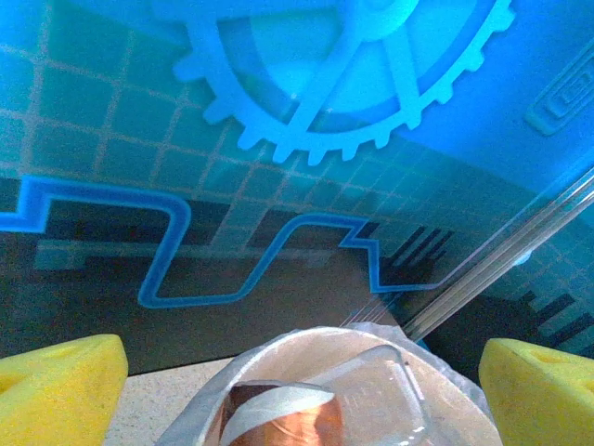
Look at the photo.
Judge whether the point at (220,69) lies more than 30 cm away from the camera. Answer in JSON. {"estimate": false}
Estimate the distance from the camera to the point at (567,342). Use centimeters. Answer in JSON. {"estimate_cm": 64.3}
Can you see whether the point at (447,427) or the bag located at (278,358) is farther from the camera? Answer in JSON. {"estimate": "point at (447,427)"}
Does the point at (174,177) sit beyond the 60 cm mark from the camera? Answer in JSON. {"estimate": false}
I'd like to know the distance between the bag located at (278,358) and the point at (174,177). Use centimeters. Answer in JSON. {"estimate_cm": 15.0}
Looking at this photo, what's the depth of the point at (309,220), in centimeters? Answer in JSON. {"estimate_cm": 38.6}
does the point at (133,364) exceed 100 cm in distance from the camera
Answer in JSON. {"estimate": false}
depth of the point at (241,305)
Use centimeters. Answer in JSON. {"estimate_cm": 45.1}
